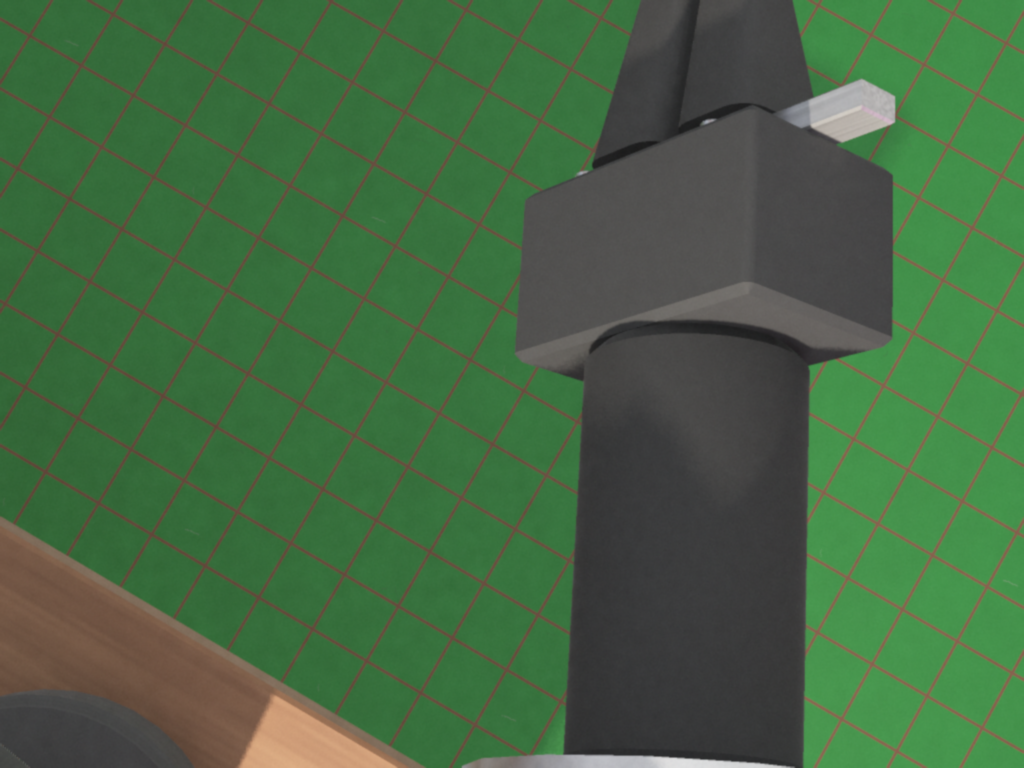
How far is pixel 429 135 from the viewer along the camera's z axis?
161.6 cm

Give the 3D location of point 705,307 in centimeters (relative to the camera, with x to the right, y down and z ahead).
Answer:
(3.4, -1.3, 31.4)

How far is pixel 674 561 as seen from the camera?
307 mm

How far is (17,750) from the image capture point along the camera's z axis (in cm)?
63.2

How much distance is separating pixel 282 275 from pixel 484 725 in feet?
1.421

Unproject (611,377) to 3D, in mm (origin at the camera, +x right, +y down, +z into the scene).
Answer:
(18, -1, 324)

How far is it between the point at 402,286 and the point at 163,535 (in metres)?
0.303

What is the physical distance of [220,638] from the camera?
61.80 inches

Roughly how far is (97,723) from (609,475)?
14.54 inches

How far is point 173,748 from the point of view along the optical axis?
653 mm

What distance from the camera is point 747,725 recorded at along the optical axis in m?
0.300

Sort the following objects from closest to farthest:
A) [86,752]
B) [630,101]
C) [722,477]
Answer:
[722,477] < [630,101] < [86,752]

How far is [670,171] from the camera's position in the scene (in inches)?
12.87

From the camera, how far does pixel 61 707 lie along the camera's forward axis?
2.082 feet

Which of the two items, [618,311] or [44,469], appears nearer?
[618,311]

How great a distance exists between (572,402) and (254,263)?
1.011 ft

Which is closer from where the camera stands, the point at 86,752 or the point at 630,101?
the point at 630,101

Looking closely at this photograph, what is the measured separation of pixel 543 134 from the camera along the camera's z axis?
63.63 inches

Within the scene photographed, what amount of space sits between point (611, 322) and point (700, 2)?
0.230 ft

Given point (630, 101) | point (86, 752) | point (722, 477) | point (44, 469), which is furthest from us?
point (44, 469)

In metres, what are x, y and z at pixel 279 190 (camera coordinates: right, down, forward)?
(-0.207, -0.173, 1.610)

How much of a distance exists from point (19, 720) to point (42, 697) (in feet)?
0.036

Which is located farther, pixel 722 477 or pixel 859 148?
pixel 859 148
